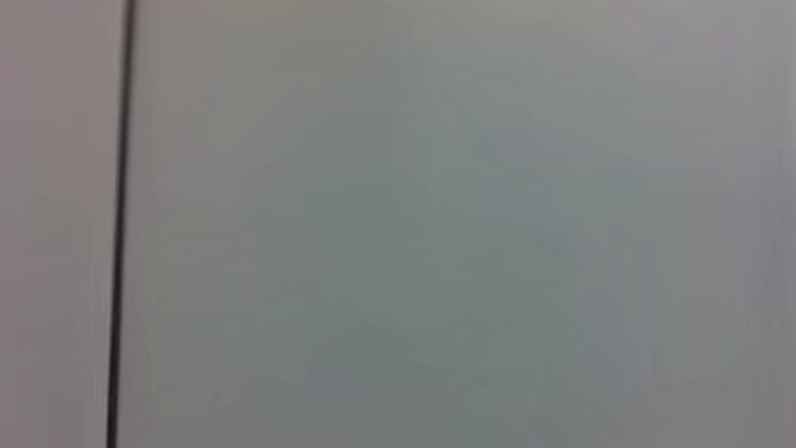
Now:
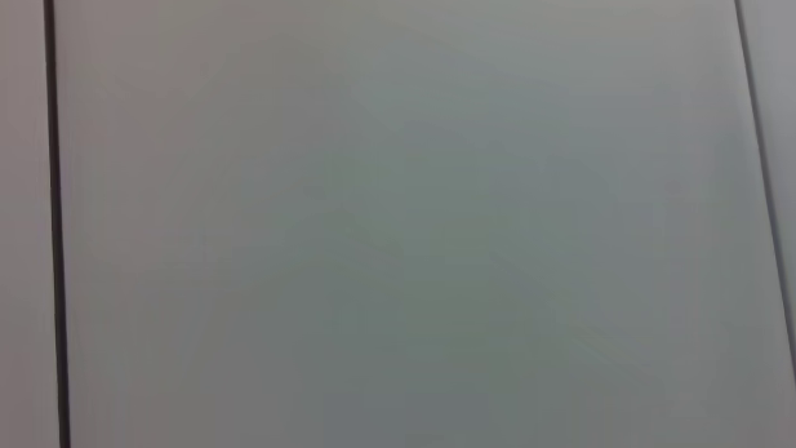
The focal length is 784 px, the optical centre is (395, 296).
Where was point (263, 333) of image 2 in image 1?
[316, 364]
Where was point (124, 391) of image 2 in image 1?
[177, 416]
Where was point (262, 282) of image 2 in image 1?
[319, 311]
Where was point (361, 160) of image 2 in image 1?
[426, 192]
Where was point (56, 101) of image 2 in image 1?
[133, 115]
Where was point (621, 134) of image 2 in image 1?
[680, 179]
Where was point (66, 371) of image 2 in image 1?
[123, 392]
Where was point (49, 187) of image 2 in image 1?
[121, 205]
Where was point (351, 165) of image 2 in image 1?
[415, 197]
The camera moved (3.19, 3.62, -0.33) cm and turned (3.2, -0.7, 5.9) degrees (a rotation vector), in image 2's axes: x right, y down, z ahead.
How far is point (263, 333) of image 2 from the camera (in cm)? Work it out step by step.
Match in image 1: (316, 364)
Lens distortion: small
Corrected for the turn = (316, 364) rotated by (-3.2, 0.7, -5.9) degrees = (335, 416)
Parallax in y = 416 - 333 = 83 px
Pixels from centre = 416 - 296 = 120 px
Depth = (focal length * move down - pixels from centre * move ahead) / parallax = (784 * 3.62 - 120 * (-0.33)) / 83 = (2838.08 - (-39.6)) / 83 = 2877.68 / 83 = 34.7 cm
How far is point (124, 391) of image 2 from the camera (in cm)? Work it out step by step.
Match in image 1: (177, 416)
Lens distortion: small
Corrected for the turn = (177, 416) rotated by (-3.2, 0.7, -5.9) degrees = (201, 482)
Parallax in y = 482 - 391 = 91 px
Pixels from centre = 482 - 296 = 186 px
Depth = (focal length * move down - pixels from centre * move ahead) / parallax = (784 * 3.62 - 186 * (-0.33)) / 91 = (2838.08 - (-61.38)) / 91 = 2899.46 / 91 = 31.9 cm
